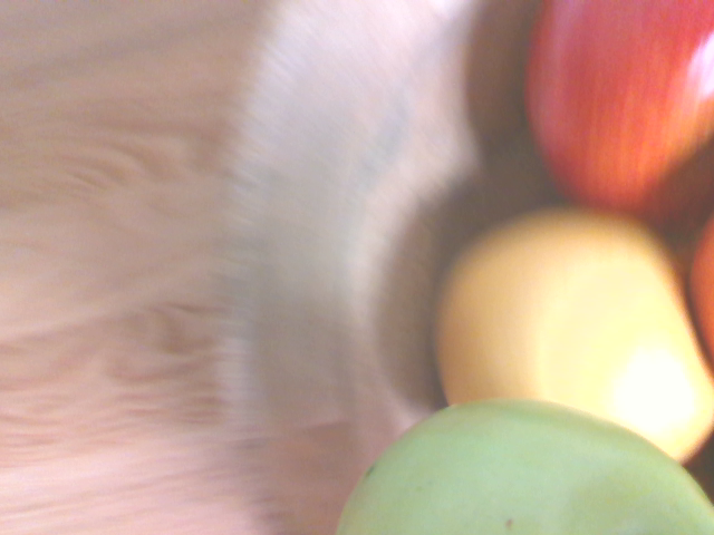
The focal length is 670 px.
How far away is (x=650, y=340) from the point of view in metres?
0.18

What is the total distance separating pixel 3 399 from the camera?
0.922 ft

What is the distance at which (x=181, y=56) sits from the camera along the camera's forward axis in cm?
28.0

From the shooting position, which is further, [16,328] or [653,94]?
[16,328]

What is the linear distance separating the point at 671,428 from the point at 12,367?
0.809 ft

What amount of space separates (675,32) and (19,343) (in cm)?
26.2

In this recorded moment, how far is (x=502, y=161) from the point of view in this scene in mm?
238

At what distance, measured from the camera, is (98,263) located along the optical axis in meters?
0.28

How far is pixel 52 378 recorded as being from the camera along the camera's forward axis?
0.28 m

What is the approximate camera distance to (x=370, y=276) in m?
0.23

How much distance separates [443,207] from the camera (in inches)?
9.35

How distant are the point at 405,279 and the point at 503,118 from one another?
0.07 meters

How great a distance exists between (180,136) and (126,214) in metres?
0.04

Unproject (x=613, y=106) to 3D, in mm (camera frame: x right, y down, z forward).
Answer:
(69, -42, 185)

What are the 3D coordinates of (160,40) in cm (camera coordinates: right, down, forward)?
(-8.1, -9.0, 27.9)

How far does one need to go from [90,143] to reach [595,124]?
7.77 inches

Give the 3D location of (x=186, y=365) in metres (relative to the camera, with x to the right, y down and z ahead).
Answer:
(-0.071, 0.043, 0.280)

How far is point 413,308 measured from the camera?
0.24 metres

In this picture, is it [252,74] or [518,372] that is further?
[252,74]

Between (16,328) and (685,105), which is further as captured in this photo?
(16,328)

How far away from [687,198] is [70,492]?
0.830 feet
